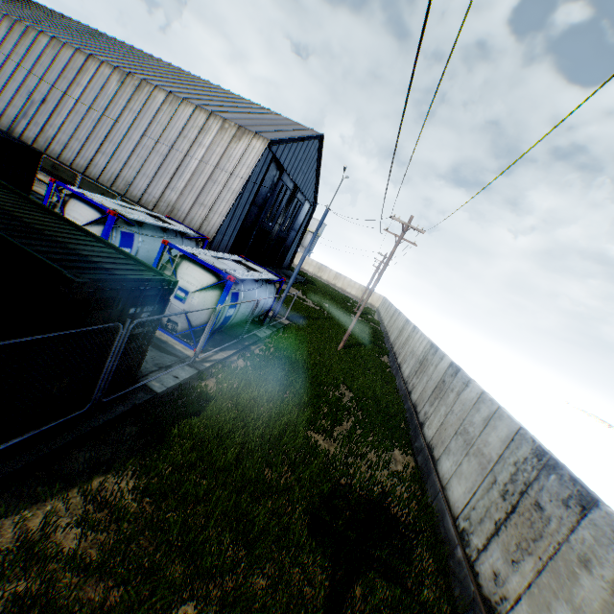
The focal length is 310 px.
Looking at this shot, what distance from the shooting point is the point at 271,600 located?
15.3ft

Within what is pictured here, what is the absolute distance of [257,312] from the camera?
15367 mm

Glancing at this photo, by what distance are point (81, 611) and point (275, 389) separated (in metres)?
7.37

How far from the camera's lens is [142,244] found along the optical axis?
1326 centimetres

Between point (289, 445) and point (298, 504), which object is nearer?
point (298, 504)

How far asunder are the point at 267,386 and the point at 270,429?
2.22 meters

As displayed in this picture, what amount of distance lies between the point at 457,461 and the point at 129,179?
2968 cm

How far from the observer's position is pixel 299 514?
6457 millimetres

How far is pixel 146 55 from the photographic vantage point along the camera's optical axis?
1474 inches

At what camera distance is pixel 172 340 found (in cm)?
1094

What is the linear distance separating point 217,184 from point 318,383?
1912 cm

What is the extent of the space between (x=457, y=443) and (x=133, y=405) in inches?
361

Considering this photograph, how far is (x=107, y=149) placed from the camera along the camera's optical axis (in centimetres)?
2619

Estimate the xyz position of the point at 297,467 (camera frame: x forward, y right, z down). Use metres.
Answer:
(7.75, -0.23, 4.06)

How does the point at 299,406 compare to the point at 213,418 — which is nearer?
the point at 213,418

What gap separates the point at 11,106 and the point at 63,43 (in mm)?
7369

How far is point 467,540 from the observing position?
6.99 metres

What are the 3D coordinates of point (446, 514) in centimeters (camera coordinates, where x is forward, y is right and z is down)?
(812, 369, 549)

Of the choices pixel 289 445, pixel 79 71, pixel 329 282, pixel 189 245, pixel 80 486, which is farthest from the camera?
pixel 329 282

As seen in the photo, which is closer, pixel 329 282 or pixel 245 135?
pixel 245 135

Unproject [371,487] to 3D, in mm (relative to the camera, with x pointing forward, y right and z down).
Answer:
(8500, 1793, 5007)

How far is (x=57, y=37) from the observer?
28.2 metres

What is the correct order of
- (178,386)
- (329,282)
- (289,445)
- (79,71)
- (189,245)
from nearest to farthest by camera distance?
(289,445) → (178,386) → (189,245) → (79,71) → (329,282)
